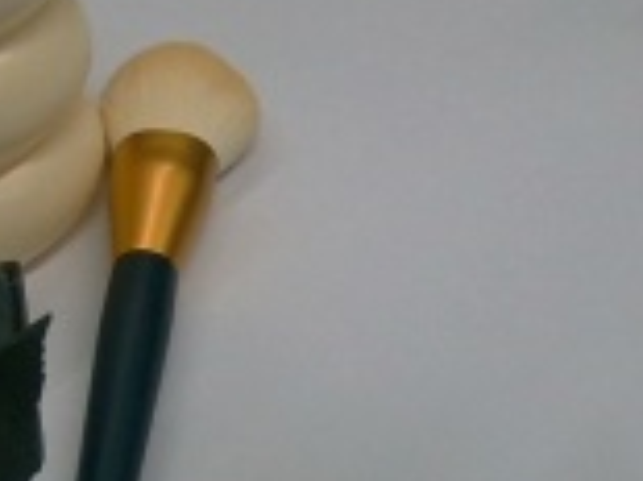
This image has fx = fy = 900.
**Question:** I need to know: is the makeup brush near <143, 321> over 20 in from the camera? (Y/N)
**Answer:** N

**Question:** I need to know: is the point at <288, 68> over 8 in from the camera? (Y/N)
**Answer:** Y

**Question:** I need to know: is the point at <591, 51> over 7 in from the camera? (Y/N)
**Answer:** Y

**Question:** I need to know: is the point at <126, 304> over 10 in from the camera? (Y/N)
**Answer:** N

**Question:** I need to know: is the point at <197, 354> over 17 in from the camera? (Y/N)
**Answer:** N

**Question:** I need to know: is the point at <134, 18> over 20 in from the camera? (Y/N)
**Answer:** N

